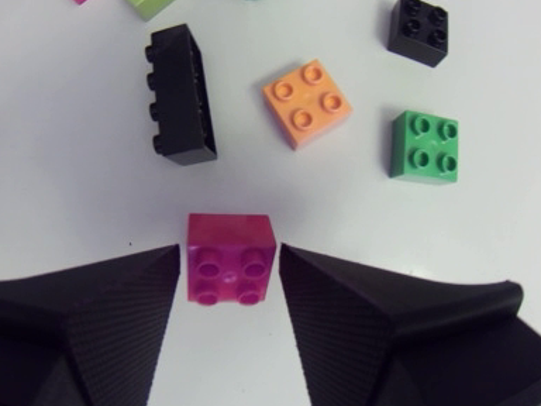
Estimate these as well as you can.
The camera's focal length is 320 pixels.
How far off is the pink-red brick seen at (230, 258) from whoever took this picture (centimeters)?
13.3cm
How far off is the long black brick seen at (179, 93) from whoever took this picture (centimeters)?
13.8cm
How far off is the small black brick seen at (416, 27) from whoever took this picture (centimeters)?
14.0cm
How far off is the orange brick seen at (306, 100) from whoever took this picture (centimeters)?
14.2cm
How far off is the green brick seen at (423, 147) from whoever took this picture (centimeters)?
13.3cm
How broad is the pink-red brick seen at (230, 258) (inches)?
1.4in
